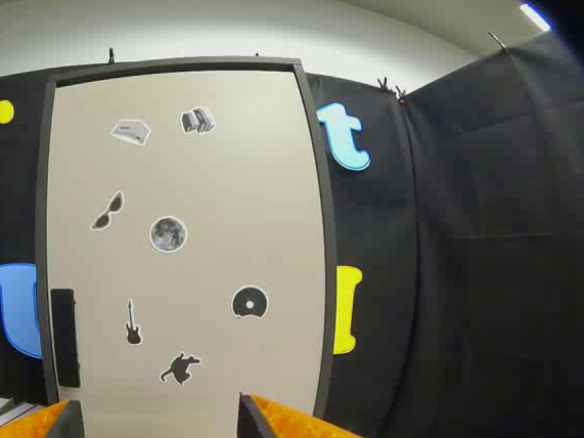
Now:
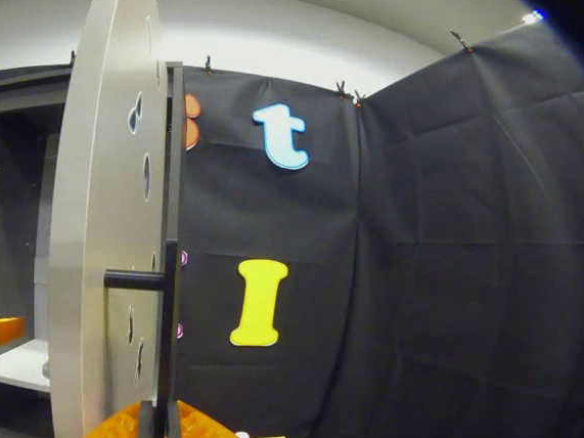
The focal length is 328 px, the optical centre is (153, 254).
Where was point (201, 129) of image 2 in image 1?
hidden
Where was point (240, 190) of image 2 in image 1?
hidden
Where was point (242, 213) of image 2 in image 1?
hidden
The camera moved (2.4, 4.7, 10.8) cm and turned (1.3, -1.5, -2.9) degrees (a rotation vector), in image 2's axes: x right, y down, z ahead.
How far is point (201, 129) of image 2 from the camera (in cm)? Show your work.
Same point in image 1: hidden, so can't triangulate
Estimated depth ≈ 92.1 cm
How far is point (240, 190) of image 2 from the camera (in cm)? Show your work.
Same point in image 1: hidden, so can't triangulate
Estimated depth ≈ 92.2 cm
